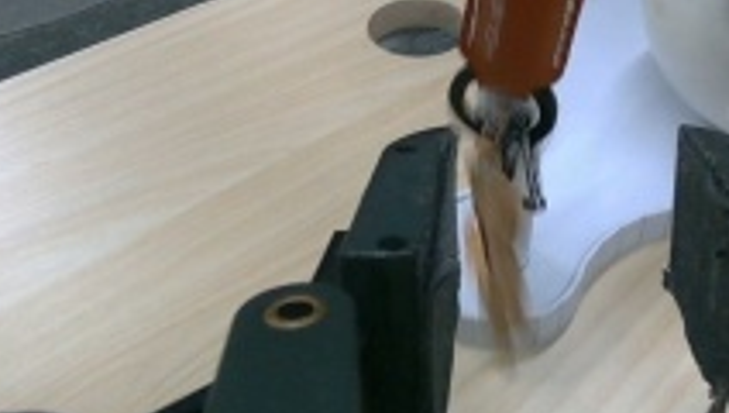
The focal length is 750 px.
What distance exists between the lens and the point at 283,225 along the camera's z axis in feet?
0.925

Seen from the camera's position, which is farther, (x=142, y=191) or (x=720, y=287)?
(x=142, y=191)

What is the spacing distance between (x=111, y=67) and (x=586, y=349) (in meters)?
0.238

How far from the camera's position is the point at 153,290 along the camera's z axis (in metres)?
0.268

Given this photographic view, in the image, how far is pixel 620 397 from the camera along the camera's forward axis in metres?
0.225

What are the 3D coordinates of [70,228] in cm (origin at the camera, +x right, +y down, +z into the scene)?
(-10.1, 0.7, 28.9)

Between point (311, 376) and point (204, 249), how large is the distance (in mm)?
218

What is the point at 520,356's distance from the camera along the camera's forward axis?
0.238 m

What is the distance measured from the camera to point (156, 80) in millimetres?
341

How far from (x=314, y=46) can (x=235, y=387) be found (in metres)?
0.298

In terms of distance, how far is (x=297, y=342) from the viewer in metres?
0.070

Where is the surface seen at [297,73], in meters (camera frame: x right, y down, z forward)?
(-0.028, -0.059, 0.339)

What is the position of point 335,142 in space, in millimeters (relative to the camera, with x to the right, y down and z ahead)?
(-11, -26, 307)

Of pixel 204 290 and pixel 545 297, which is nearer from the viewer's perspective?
pixel 545 297

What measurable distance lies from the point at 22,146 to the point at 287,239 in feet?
0.388

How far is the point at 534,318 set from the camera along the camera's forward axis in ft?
0.758

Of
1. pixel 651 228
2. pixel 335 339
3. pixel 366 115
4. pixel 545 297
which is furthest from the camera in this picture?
pixel 366 115

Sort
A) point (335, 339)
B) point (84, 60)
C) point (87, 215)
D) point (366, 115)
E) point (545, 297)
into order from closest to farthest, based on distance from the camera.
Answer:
point (335, 339), point (545, 297), point (87, 215), point (366, 115), point (84, 60)

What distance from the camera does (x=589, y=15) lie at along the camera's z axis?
0.330 m

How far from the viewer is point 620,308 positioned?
9.63 inches

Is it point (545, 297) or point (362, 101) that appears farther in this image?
point (362, 101)

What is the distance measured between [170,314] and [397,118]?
117mm

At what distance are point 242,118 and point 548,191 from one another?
0.133m
